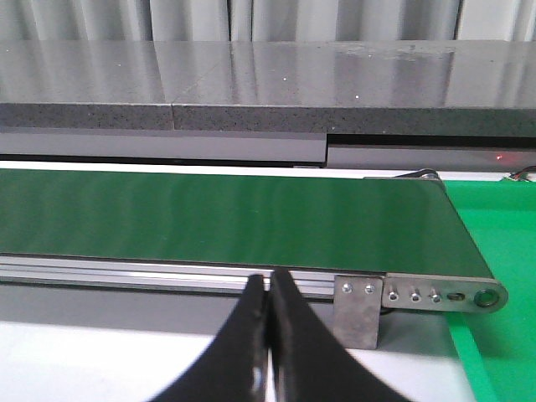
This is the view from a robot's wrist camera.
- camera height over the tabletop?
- 0.254 m
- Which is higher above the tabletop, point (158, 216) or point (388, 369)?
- Point (158, 216)
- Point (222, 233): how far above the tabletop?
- 0.067 m
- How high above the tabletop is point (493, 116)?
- 0.078 m
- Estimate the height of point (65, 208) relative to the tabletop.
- 0.069 m
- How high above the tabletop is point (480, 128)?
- 0.062 m
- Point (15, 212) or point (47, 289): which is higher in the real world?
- Point (15, 212)
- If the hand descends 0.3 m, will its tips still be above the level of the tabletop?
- Nope
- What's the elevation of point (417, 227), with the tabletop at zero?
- 0.067 m
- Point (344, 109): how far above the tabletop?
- 0.087 m
